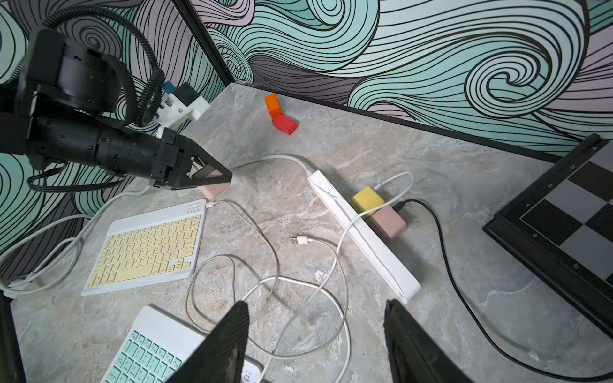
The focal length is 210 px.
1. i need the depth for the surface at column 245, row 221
40.6 centimeters
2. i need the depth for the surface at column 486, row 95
34.2 centimeters
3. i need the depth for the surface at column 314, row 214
37.4 centimeters
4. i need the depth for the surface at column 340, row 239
31.0 centimeters
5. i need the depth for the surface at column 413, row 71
37.7 centimeters
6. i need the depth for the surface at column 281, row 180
42.8 centimeters
